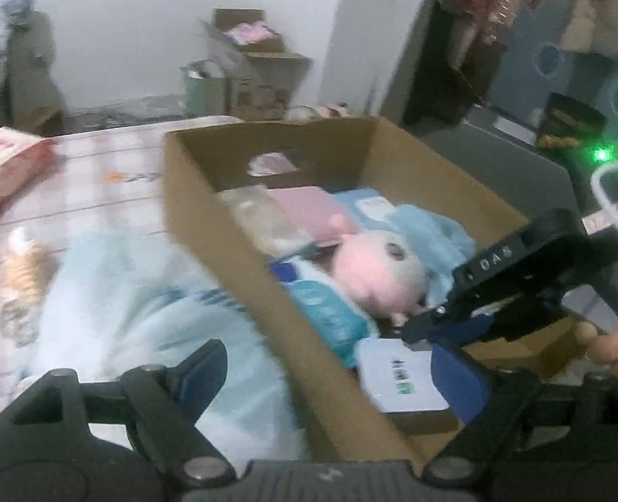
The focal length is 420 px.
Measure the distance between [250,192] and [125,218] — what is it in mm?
150

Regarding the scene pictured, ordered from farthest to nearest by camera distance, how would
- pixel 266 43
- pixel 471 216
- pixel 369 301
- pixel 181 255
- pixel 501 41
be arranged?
pixel 501 41
pixel 266 43
pixel 471 216
pixel 369 301
pixel 181 255

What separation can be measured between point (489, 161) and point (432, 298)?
3.387 feet

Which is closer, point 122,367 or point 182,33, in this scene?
point 122,367

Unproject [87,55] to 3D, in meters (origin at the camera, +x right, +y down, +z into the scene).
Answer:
(-1.036, -0.892, 1.565)

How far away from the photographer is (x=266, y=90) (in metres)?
1.772

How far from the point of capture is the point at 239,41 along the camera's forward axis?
1.616 meters

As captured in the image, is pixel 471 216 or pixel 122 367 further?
pixel 471 216

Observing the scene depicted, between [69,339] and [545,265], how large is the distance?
279mm

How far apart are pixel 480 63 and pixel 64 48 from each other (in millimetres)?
2361

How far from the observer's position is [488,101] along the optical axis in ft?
7.589

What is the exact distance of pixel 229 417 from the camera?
186 millimetres

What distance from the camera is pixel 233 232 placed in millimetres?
279

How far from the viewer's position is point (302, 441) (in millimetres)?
194

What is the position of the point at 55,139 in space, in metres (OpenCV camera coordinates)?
(-0.412, -0.178, 0.564)

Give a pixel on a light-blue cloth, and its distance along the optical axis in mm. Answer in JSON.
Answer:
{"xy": [147, 316], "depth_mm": 220}

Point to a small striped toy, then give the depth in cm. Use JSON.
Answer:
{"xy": [25, 266], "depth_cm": 30.6}

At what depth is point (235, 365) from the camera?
0.211 m

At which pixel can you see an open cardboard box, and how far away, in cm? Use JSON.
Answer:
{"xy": [192, 205], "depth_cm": 34.0}

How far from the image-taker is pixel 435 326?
267 mm
